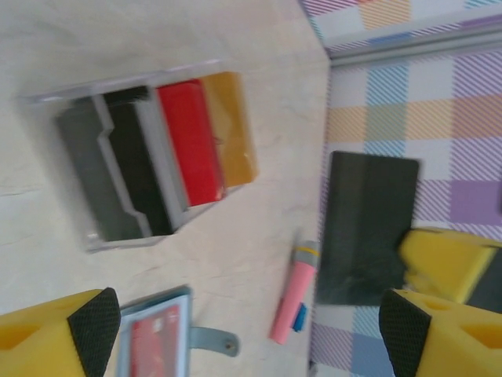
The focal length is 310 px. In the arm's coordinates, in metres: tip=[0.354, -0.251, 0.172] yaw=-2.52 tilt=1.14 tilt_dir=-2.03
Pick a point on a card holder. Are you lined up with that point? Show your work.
Card holder: pixel (93, 236)
Going straight down, the gripper lands: left of the picture
Offset right in the picture ≈ 0.057 m
Offset up in the picture ≈ 0.002 m
Picture right, in the arm's axes = (cos(yaw), sin(yaw)) = (cos(-2.52), sin(-2.52)) = (-0.813, -0.582)
Picture up, in the arm's axes = (-sin(yaw), cos(yaw)) = (0.582, -0.813)
Move = offset right × picture right + offset up × picture up = 0.057 × (-0.813, -0.582) + 0.002 × (0.582, -0.813) = (-0.045, -0.035) m
New position = tip + move = (0.354, -0.251) + (-0.045, -0.035) = (0.309, -0.286) m
Length of the move = √((-0.045)² + (-0.035)²) = 0.057 m
Lined up (within 0.02 m)? 0.057 ≥ 0.02, so no
